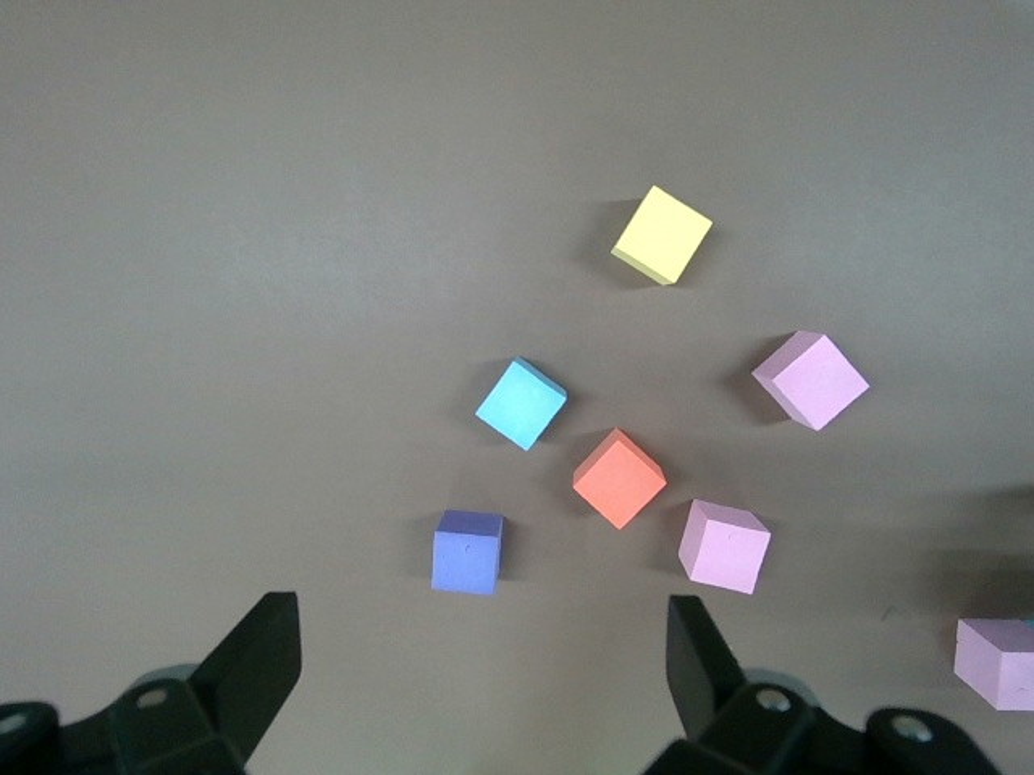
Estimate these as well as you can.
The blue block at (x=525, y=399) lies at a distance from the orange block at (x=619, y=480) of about 0.113 m.
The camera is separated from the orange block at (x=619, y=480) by 0.571 m.
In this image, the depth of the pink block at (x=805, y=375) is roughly 0.547 m.
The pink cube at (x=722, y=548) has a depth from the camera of 0.576 m.
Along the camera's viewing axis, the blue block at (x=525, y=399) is 0.567 m out.
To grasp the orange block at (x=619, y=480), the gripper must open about 0.066 m.
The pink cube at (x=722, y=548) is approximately 0.074 m in width.
